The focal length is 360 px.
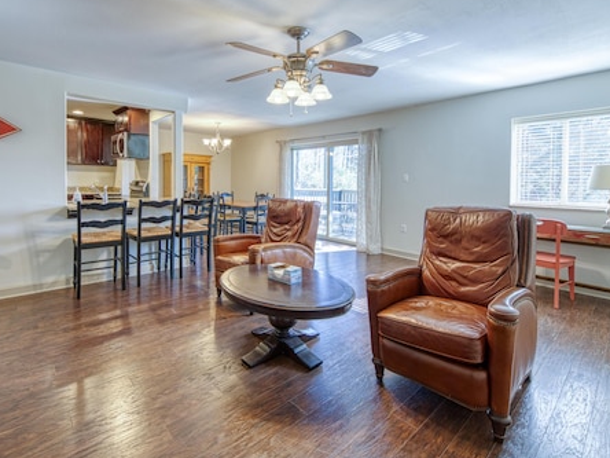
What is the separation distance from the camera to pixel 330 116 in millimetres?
6660

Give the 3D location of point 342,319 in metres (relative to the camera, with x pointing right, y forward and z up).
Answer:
(0.34, 3.43, -0.83)

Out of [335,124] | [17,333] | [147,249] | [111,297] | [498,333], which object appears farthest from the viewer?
[335,124]

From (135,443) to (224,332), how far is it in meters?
1.30

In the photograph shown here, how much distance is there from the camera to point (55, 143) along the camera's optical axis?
393 centimetres

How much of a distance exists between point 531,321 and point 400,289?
74 centimetres

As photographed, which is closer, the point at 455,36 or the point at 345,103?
the point at 455,36

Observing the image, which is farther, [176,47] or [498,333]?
[176,47]

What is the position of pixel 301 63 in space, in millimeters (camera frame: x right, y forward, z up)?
(-34, 2675, 1262)

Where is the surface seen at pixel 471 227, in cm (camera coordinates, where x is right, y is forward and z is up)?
(114, 255, 2)

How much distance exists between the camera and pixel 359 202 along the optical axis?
6645 mm

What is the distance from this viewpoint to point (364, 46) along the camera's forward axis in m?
3.17

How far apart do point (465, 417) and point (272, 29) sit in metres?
2.93

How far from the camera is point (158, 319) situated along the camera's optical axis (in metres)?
3.26

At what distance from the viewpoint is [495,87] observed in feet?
15.4

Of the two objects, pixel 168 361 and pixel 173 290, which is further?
pixel 173 290

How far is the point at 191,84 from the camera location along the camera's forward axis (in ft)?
14.4

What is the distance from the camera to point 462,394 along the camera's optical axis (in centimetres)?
199

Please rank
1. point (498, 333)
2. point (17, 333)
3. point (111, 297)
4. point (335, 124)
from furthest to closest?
point (335, 124), point (111, 297), point (17, 333), point (498, 333)

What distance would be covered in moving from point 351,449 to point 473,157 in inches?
179

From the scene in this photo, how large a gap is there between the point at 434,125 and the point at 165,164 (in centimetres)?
467

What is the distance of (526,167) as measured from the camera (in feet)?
15.8

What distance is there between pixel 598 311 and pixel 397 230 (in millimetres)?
2908
